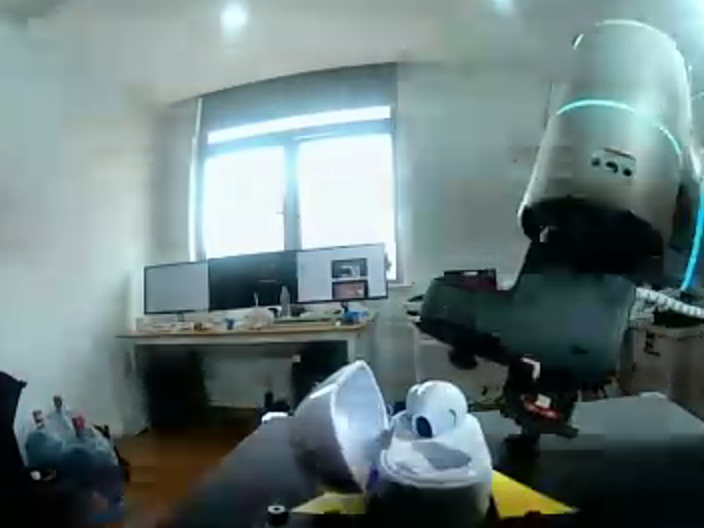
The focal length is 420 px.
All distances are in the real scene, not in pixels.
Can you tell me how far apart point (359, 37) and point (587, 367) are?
2830mm

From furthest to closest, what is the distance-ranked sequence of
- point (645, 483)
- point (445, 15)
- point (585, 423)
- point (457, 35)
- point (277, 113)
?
point (277, 113)
point (457, 35)
point (445, 15)
point (585, 423)
point (645, 483)

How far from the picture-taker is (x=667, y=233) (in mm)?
185

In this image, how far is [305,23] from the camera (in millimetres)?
2345

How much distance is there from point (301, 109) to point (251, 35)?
789 millimetres

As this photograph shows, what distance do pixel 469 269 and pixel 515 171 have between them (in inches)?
30.09

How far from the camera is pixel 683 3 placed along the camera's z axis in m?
1.630

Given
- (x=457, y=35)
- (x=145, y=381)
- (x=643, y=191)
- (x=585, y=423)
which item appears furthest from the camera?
(x=145, y=381)

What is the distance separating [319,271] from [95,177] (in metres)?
1.738

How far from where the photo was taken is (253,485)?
43.4 centimetres

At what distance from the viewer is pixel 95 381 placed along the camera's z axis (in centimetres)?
233.3

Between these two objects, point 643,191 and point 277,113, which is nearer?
point 643,191

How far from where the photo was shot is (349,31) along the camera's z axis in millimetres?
2456

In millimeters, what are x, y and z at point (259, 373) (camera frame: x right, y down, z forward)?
(-695, 769, 2950)

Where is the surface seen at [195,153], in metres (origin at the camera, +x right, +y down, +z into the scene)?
(-1.327, -0.935, 3.267)

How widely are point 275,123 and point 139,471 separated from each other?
259.0 centimetres

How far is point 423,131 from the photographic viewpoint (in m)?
2.865

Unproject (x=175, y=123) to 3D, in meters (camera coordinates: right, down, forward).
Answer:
(-1.548, -1.221, 3.257)

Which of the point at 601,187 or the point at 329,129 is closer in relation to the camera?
the point at 601,187

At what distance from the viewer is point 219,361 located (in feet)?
9.908

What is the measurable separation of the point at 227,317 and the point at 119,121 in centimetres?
173.6

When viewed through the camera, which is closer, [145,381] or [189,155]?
[145,381]

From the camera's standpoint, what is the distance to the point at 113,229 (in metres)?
2.669
